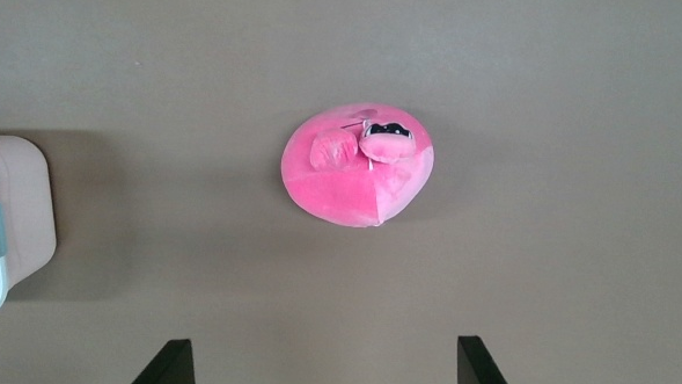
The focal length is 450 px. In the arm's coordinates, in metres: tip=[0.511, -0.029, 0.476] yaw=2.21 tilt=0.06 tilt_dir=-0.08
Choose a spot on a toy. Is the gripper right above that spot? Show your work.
Toy: pixel (359, 176)
Where the gripper would land: (355, 189)
Error right in the image: about 0.005 m
Error up in the image: about 0.014 m
Image right, in the arm's axes = (cos(yaw), sin(yaw)) = (cos(2.21), sin(2.21)) = (-0.597, 0.803)
Image up, in the arm's axes = (-sin(yaw), cos(yaw)) = (-0.803, -0.597)
Move = error right * image right + error up * image up = 0.005 * (-0.597, 0.803) + 0.014 * (-0.803, -0.597) = (-0.014, -0.004) m
Goal = tip + move = (0.511, -0.029) + (-0.014, -0.004) = (0.497, -0.033) m
Distance to move = sqrt((-0.014)^2 + (-0.004)^2) = 0.015 m
Lined up (within 0.02 m)? 0.015 < 0.02, so yes
